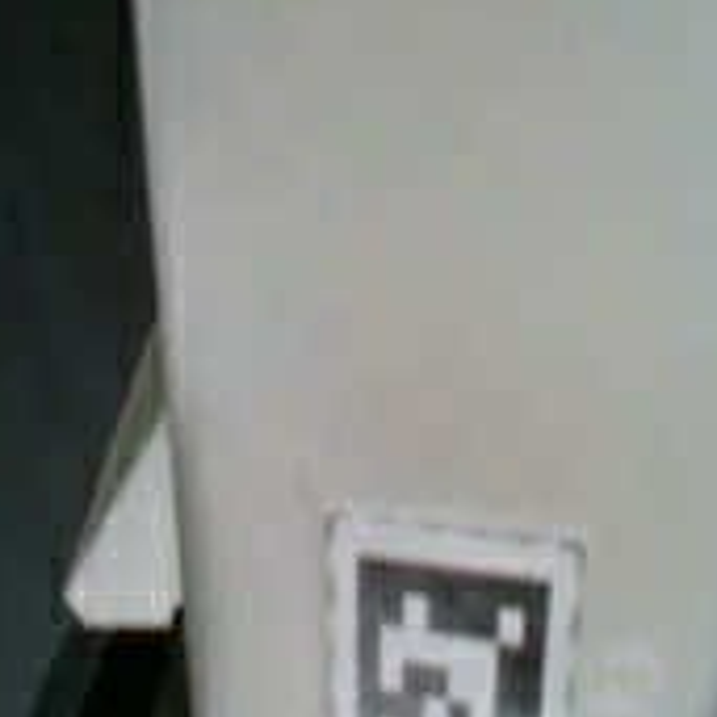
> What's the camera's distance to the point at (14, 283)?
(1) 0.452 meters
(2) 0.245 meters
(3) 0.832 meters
(2)
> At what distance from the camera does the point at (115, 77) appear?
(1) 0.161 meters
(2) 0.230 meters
(2)
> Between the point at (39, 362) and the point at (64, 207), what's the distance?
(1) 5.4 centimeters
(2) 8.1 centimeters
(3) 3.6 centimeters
(3)
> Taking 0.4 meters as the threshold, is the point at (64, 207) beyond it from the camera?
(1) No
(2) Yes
(1)
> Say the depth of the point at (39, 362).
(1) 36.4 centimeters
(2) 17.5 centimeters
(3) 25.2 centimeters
(3)
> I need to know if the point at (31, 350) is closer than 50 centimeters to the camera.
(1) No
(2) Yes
(2)
